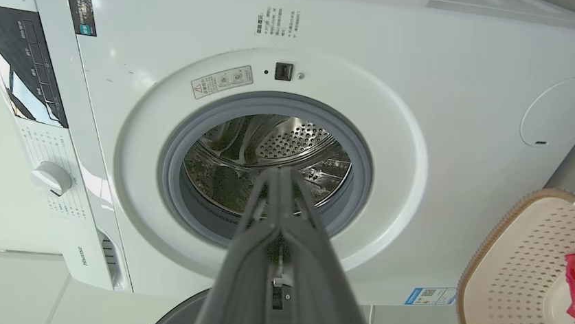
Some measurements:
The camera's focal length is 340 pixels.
Q: what depth is point <460, 304> at
Tell me briefly.
A: Its depth is about 56.9 cm.
Q: Estimate the distance between the camera and point <221, 236>. Tell me briefly.
A: I'd say 62.3 cm.
Q: what depth is point <378, 124> at
Tell me briefly.
A: Roughly 48.9 cm from the viewpoint.
